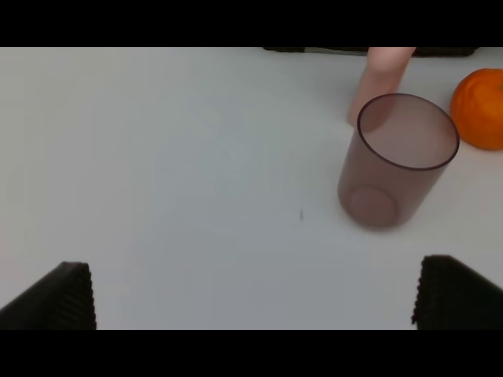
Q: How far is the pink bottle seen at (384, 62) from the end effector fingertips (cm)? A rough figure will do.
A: About 32 centimetres
